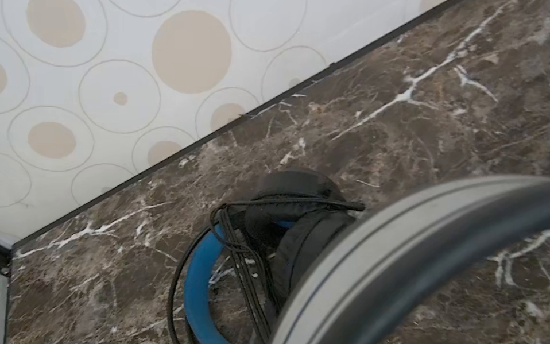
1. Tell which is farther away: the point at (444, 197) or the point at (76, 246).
the point at (76, 246)
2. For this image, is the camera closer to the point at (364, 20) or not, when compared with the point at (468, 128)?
no
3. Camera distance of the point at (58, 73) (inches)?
approximately 18.9 inches
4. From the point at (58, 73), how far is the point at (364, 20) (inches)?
approximately 16.0 inches
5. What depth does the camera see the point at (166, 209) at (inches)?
approximately 20.6 inches
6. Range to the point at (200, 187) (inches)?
approximately 20.6 inches
